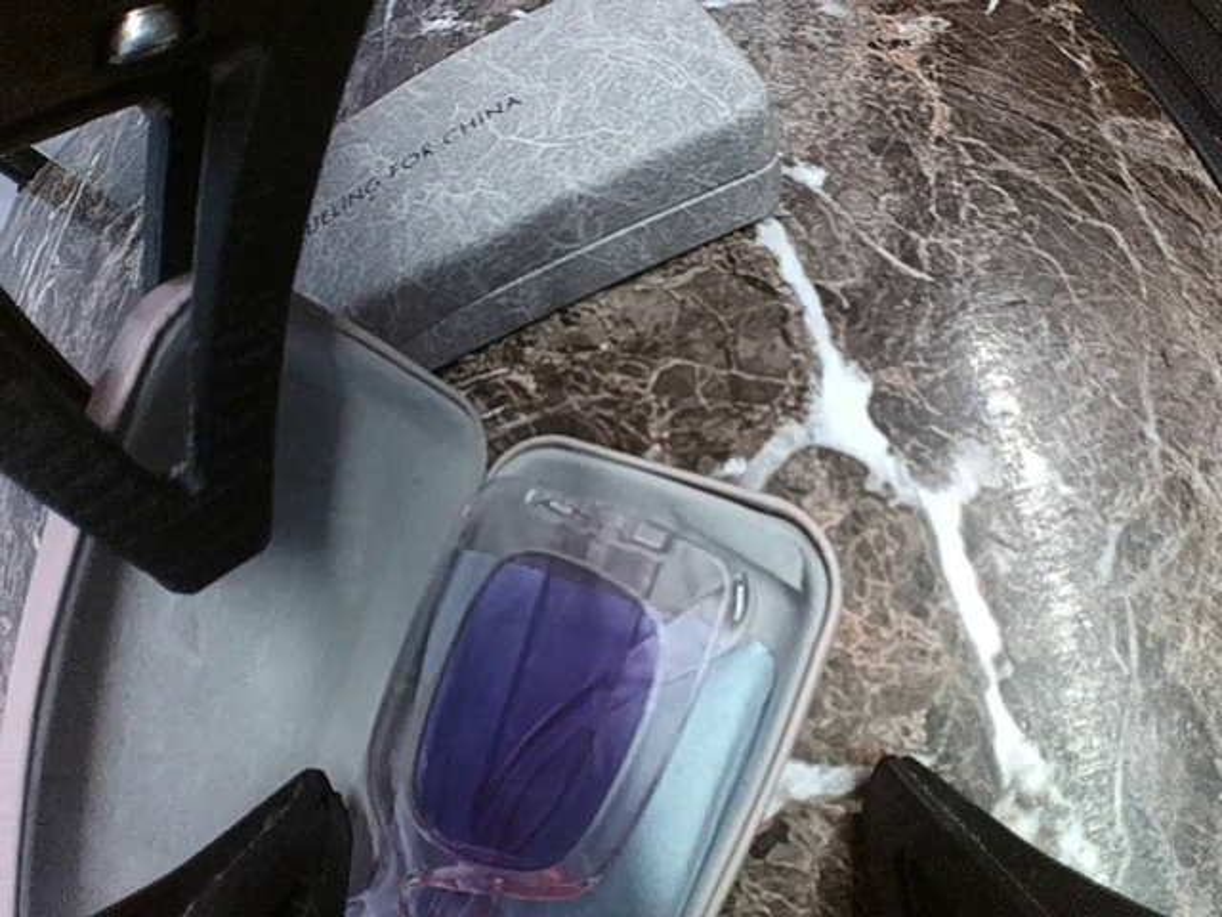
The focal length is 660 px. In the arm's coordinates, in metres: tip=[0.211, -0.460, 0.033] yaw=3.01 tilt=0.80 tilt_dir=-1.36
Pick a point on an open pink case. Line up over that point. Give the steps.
Open pink case: pixel (812, 595)
Spot straight below the gripper: (622, 801)
Gap right in the image ≈ 0.032 m
Gap up in the image ≈ 0.033 m
Image right, in the arm's axes = (cos(yaw), sin(yaw)) = (cos(3.01), sin(3.01)) = (-0.991, 0.131)
Image up, in the arm's axes = (-sin(yaw), cos(yaw)) = (-0.131, -0.991)
Move = gap right × image right + gap up × image up = 0.032 × (-0.991, 0.131) + 0.033 × (-0.131, -0.991) = (-0.036, -0.029) m
Target = tip + move = (0.211, -0.460) + (-0.036, -0.029) = (0.175, -0.489) m
Distance to move = √((-0.036)² + (-0.029)²) = 0.046 m
Lined up already (within 0.02 m)? 0.046 ≥ 0.02, so no
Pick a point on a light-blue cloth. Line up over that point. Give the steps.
Light-blue cloth: pixel (716, 767)
Spot straight below the gripper: (622, 801)
Gap right in the image ≈ 0.015 m
Gap up in the image ≈ 0.005 m
Image right, in the arm's axes = (cos(yaw), sin(yaw)) = (cos(3.01), sin(3.01)) = (-0.991, 0.131)
Image up, in the arm's axes = (-sin(yaw), cos(yaw)) = (-0.131, -0.991)
Move = gap right × image right + gap up × image up = 0.015 × (-0.991, 0.131) + 0.005 × (-0.131, -0.991) = (-0.016, -0.003) m
Target = tip + move = (0.211, -0.460) + (-0.016, -0.003) = (0.195, -0.463) m
Distance to move = √((-0.016)² + (-0.003)²) = 0.016 m
Lined up already (within 0.02 m)? 0.016 < 0.02, so yes
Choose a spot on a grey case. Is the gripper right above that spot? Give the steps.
Grey case: pixel (556, 155)
Spot straight below the gripper: (622, 801)
Gap right in the image ≈ -0.002 m
Gap up in the image ≈ 0.113 m
Image right, in the arm's axes = (cos(yaw), sin(yaw)) = (cos(3.01), sin(3.01)) = (-0.991, 0.131)
Image up, in the arm's axes = (-sin(yaw), cos(yaw)) = (-0.131, -0.991)
Move = gap right × image right + gap up × image up = -0.002 × (-0.991, 0.131) + 0.113 × (-0.131, -0.991) = (-0.013, -0.112) m
Target = tip + move = (0.211, -0.460) + (-0.013, -0.112) = (0.198, -0.572) m
Distance to move = √((-0.013)² + (-0.112)²) = 0.113 m
Lined up (within 0.02 m)? 0.113 ≥ 0.02, so no
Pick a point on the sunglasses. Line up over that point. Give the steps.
Sunglasses: pixel (545, 717)
Spot straight below the gripper: (622, 801)
Gap right in the image ≈ -0.011 m
Gap up in the image ≈ 0.015 m
Image right, in the arm's axes = (cos(yaw), sin(yaw)) = (cos(3.01), sin(3.01)) = (-0.991, 0.131)
Image up, in the arm's axes = (-sin(yaw), cos(yaw)) = (-0.131, -0.991)
Move = gap right × image right + gap up × image up = -0.011 × (-0.991, 0.131) + 0.015 × (-0.131, -0.991) = (0.009, -0.016) m
Target = tip + move = (0.211, -0.460) + (0.009, -0.016) = (0.220, -0.476) m
Distance to move = √(0.009² + (-0.016)²) = 0.018 m
Lined up already (within 0.02 m)? 0.018 < 0.02, so yes
